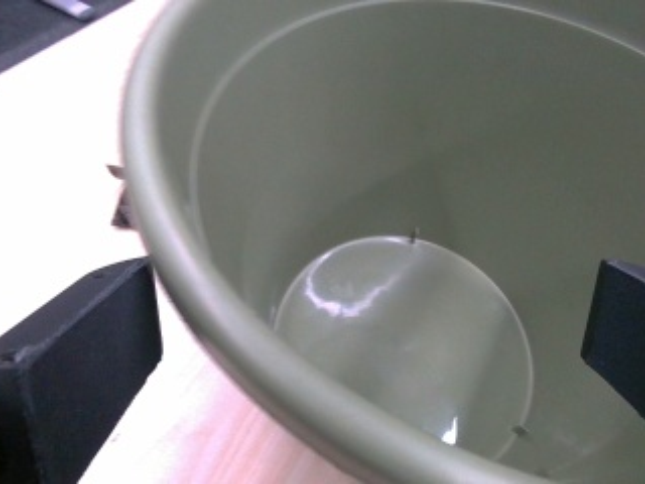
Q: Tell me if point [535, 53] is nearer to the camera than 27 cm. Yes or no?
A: yes
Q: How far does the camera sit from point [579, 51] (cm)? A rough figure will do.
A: It's about 18 cm away.
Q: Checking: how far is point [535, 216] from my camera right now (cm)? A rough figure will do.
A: About 21 cm.
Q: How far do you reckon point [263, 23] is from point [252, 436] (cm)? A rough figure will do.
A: approx 21 cm
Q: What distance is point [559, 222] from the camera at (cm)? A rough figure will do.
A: I'd say 20 cm.
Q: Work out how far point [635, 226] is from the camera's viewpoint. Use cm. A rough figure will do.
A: Roughly 18 cm from the viewpoint.
